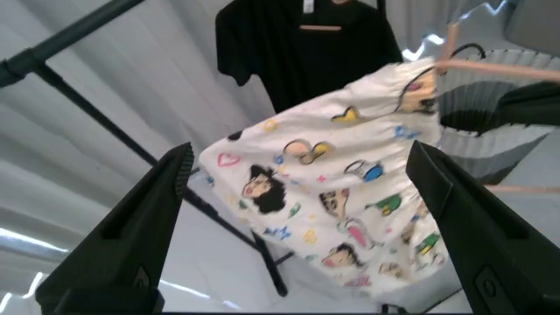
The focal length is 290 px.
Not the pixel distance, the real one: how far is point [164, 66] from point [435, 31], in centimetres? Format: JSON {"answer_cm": 153.5}
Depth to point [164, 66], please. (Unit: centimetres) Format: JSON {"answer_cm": 129.3}
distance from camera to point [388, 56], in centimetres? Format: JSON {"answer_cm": 58.4}
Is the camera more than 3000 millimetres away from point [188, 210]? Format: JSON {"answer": false}
